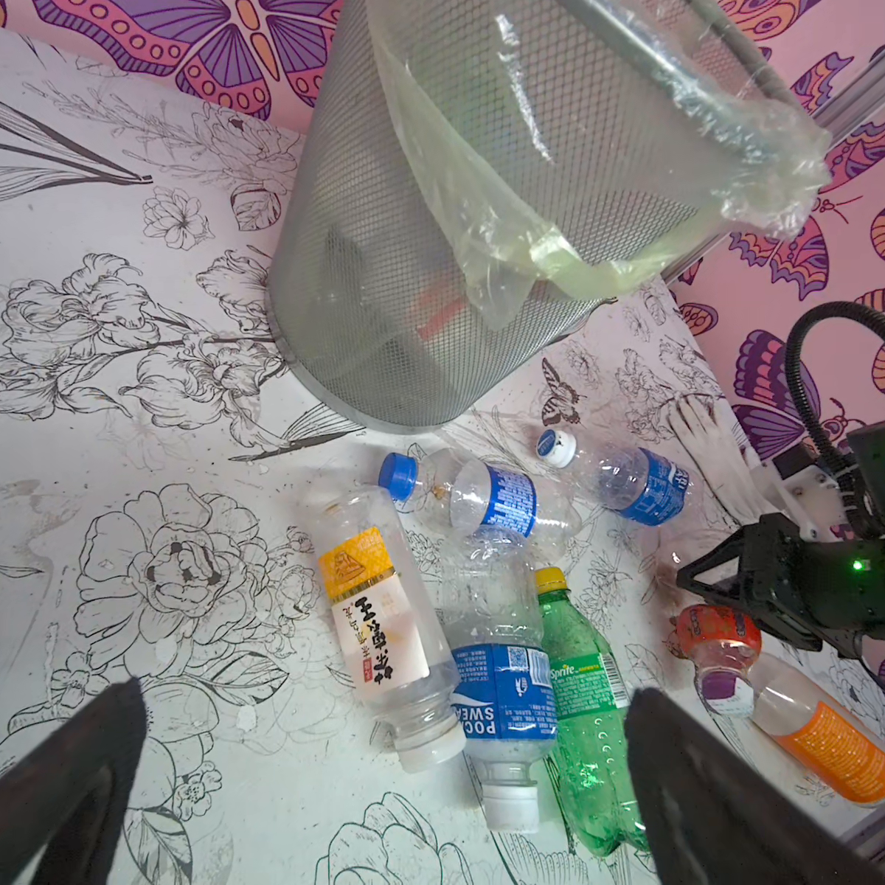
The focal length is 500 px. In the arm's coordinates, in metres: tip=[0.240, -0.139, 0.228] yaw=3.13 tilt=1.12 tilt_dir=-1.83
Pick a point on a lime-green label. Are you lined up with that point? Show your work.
Lime-green label: pixel (590, 689)
Spot straight below the gripper: (198, 762)
Gap right in the image ≈ 0.227 m
Gap up in the image ≈ 0.039 m
Image right, in the arm's axes = (cos(yaw), sin(yaw)) = (cos(3.13), sin(3.13)) = (-1.000, 0.012)
Image up, in the arm's axes = (-sin(yaw), cos(yaw)) = (-0.012, -1.000)
Move = gap right · image right + gap up · image up = 0.227 · (-1.000, 0.012) + 0.039 · (-0.012, -1.000) = (-0.227, -0.036) m
Goal = tip + move = (0.240, -0.139) + (-0.227, -0.036) = (0.013, -0.175) m
Distance to move = √((-0.227)² + (-0.036)²) = 0.230 m
Lined up (within 0.02 m)? 0.230 ≥ 0.02, so no
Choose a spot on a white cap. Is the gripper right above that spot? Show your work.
White cap: pixel (511, 800)
Spot straight below the gripper: (198, 762)
Gap right in the image ≈ 0.165 m
Gap up in the image ≈ -0.016 m
Image right, in the arm's axes = (cos(yaw), sin(yaw)) = (cos(3.13), sin(3.13)) = (-1.000, 0.012)
Image up, in the arm's axes = (-sin(yaw), cos(yaw)) = (-0.012, -1.000)
Move = gap right · image right + gap up · image up = 0.165 · (-1.000, 0.012) + (-0.016) · (-0.012, -1.000) = (-0.165, 0.018) m
Goal = tip + move = (0.240, -0.139) + (-0.165, 0.018) = (0.075, -0.121) m
Distance to move = √((-0.165)² + 0.018²) = 0.166 m
Lined up (within 0.02 m)? 0.166 ≥ 0.02, so no
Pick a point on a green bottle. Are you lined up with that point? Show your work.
Green bottle: pixel (590, 776)
Spot straight below the gripper: (198, 762)
Gap right in the image ≈ 0.228 m
Gap up in the image ≈ -0.005 m
Image right, in the arm's axes = (cos(yaw), sin(yaw)) = (cos(3.13), sin(3.13)) = (-1.000, 0.012)
Image up, in the arm's axes = (-sin(yaw), cos(yaw)) = (-0.012, -1.000)
Move = gap right · image right + gap up · image up = 0.228 · (-1.000, 0.012) + (-0.005) · (-0.012, -1.000) = (-0.228, 0.008) m
Goal = tip + move = (0.240, -0.139) + (-0.228, 0.008) = (0.012, -0.131) m
Distance to move = √((-0.228)² + 0.008²) = 0.228 m
Lined up (within 0.02 m)? 0.228 ≥ 0.02, so no
